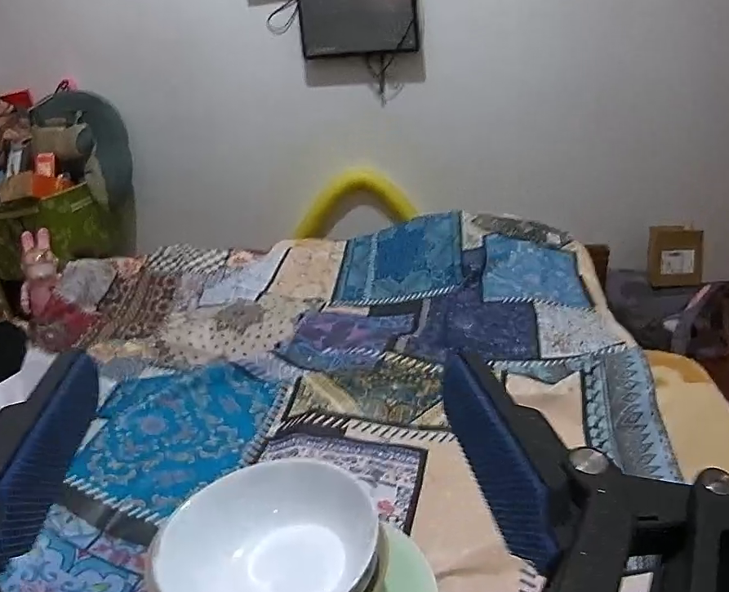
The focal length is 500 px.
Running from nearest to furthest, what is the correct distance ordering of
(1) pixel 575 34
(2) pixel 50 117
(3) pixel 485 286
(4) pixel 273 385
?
(4) pixel 273 385, (3) pixel 485 286, (1) pixel 575 34, (2) pixel 50 117

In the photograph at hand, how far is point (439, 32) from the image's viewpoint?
152.0 cm

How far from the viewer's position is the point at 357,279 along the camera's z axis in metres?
1.010

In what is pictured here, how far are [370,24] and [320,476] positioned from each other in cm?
150.7

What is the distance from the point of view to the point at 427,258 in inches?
38.29

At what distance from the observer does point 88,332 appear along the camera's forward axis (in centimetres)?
101.5

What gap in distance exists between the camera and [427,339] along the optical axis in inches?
27.95

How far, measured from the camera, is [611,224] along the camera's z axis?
1.737 metres

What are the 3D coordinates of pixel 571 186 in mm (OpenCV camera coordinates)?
(764, -366, 1696)

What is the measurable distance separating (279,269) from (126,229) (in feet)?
3.849

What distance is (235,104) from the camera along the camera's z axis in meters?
1.695

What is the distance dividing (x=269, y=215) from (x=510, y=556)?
166.6 centimetres

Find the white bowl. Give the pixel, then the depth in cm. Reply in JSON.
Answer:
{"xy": [270, 552], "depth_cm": 32.3}

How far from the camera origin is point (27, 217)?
1.435 m

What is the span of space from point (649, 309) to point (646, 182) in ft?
1.654

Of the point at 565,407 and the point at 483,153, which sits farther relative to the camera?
the point at 483,153

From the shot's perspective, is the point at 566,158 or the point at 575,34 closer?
the point at 575,34

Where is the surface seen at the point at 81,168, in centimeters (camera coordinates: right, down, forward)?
(-107.3, -47.3, 166.4)
